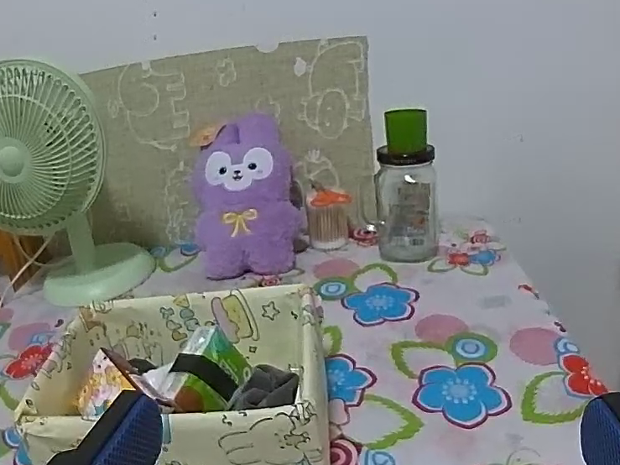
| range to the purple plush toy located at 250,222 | 628 mm |
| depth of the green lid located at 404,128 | 601 mm |
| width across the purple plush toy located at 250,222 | 122 mm |
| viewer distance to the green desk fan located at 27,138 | 467 mm |
